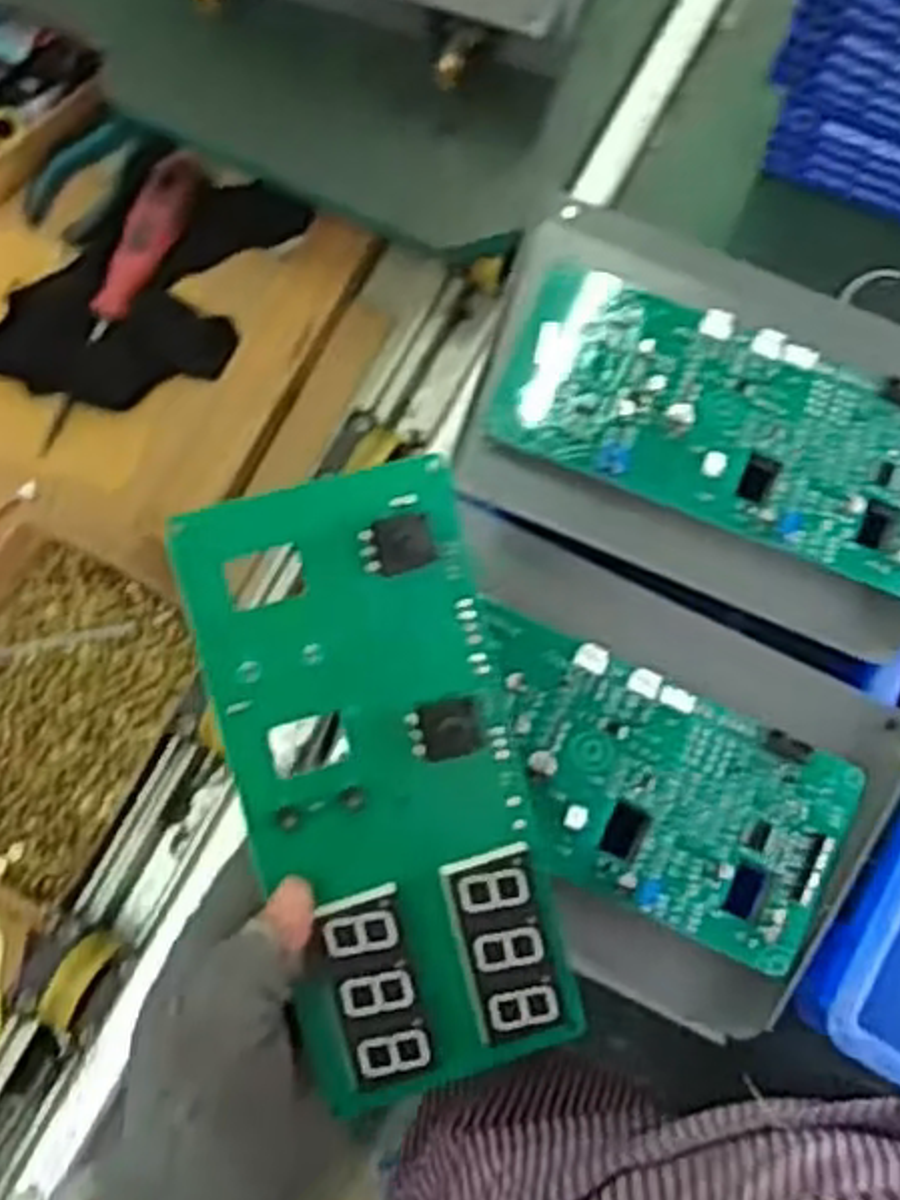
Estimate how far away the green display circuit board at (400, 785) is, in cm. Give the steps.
Endpoints: (301, 483), (459, 1080)
True span ≈ 19.4 cm
Span in the image = √((459 - 301)² + (1080 - 483)²) = 618 px
Focal length ≈ 1250 px
Depth = focal length × true span / span in the image = 1250 × 19.4 / 618 = 39.2 cm
